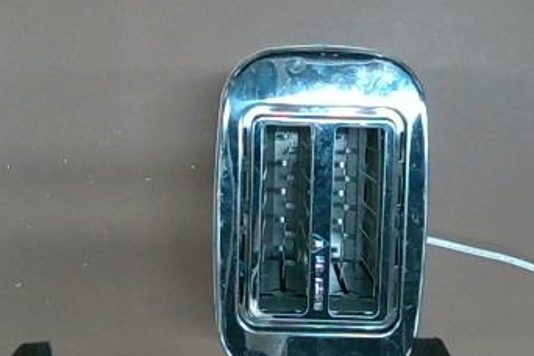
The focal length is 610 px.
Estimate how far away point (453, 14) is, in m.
0.608
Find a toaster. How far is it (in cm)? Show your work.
Position in the image: (323, 206)
Endpoints: (214, 217), (425, 217)
Apparent size = 425 - 214 = 211 px
True size ≈ 15.4 cm
Distance from the camera = focal length * true size / apparent size = 610 * 15.4 / 211 = 44.5 cm
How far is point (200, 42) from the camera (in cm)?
61.1
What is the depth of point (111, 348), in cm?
62.5
